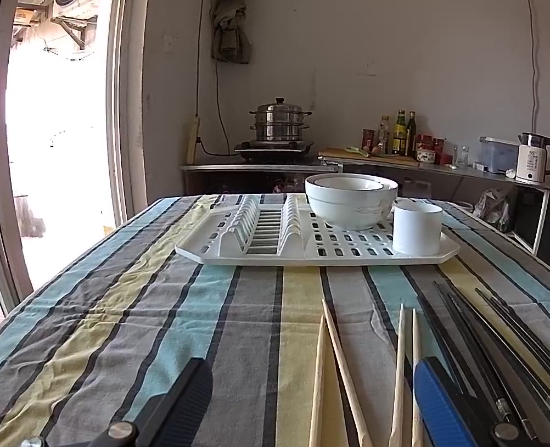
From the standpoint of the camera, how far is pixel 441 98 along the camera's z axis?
5.341 feet

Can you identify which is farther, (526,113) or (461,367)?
(526,113)

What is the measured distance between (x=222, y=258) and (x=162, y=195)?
1.144m

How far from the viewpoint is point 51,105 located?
2.273 m

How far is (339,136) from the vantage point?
183.3 centimetres

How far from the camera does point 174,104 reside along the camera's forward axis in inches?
57.06

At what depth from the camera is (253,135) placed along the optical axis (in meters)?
1.952

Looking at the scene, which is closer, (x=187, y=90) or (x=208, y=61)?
(x=187, y=90)

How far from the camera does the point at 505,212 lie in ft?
5.017

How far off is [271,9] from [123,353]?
6.637 ft

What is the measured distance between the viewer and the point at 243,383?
0.223 metres

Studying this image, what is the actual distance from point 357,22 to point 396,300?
1.839 m

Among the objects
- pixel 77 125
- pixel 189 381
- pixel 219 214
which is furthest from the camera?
pixel 77 125

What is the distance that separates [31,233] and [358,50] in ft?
10.250

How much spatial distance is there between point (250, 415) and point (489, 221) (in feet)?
5.984

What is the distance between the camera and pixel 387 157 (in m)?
1.410

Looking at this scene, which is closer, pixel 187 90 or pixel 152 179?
pixel 152 179

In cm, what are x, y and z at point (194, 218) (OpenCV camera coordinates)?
(-15.7, -1.2, 64.3)

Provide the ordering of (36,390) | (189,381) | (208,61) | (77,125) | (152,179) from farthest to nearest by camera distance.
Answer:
(77,125) → (208,61) → (152,179) → (36,390) → (189,381)

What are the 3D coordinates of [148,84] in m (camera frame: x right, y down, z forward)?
(-0.534, -0.590, 1.264)

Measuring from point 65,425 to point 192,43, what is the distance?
1.706 meters

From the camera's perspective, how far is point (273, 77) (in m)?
1.841

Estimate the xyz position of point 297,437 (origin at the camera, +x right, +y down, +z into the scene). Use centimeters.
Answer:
(1.1, 12.7, 17.3)
